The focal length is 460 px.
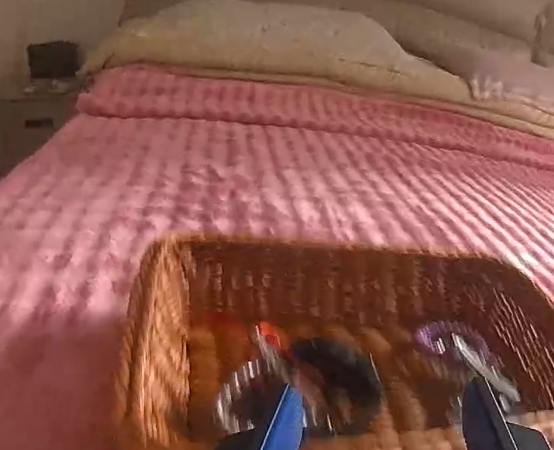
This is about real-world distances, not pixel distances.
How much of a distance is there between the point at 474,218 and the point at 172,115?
22.10 inches

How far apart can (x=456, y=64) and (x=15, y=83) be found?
5.278ft

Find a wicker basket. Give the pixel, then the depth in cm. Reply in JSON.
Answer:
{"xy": [160, 324], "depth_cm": 25.0}

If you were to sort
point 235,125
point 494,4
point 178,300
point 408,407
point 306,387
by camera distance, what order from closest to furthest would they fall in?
1. point 306,387
2. point 408,407
3. point 178,300
4. point 235,125
5. point 494,4

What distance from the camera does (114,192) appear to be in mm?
511

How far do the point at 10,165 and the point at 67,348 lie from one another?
1477mm

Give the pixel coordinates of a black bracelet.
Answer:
[343,375]

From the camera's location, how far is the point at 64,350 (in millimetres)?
281

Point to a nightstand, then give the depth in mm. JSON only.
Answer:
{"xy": [19, 123], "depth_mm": 1409}

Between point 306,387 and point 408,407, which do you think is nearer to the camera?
point 306,387

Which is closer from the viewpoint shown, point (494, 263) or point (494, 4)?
point (494, 263)

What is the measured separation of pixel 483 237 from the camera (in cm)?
52.8

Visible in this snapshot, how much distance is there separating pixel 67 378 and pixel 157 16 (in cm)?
112.8

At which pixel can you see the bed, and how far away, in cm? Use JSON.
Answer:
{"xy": [309, 176], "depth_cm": 63.1}

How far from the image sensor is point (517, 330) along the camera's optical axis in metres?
0.31

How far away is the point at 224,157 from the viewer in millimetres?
660

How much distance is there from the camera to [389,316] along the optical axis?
339mm

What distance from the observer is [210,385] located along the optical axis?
0.27 metres

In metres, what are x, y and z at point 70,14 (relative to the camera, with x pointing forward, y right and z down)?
(1.568, -0.864, -0.842)

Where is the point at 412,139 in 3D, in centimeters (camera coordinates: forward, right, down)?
(91.9, 27.6, -18.2)

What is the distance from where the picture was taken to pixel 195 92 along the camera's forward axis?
918 mm
